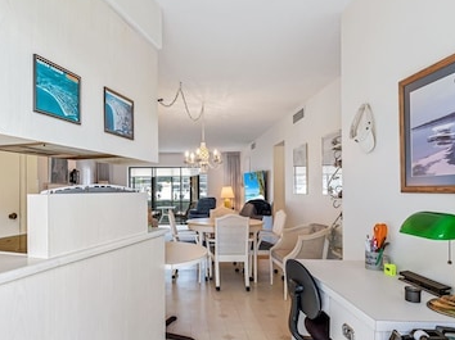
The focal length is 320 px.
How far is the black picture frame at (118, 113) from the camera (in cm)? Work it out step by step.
Edge pixels: (104, 87), (133, 139)
Physical size parallel to the image plane ≈ 36.0 cm
Apparent size = sqrt((133 - 104)^2 + (139 - 87)^2) = 60 px
Depth = focal length * physical size / apparent size = 320 * 36.0 / 60 = 192.0 cm
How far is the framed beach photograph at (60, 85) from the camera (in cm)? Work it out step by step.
Edge pixels: (34, 54), (79, 124)
Physical size parallel to the image plane ≈ 36.7 cm
Apparent size = sqrt((79 - 34)^2 + (124 - 54)^2) = 83 px
Depth = focal length * physical size / apparent size = 320 * 36.7 / 83 = 141.5 cm
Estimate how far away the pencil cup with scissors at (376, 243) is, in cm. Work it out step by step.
Edge pixels: (381, 222), (372, 269)
Physical size parallel to the image plane ≈ 27.8 cm
Apparent size = sqrt((381 - 372)^2 + (269 - 222)^2) = 48 px
Depth = focal length * physical size / apparent size = 320 * 27.8 / 48 = 185.3 cm
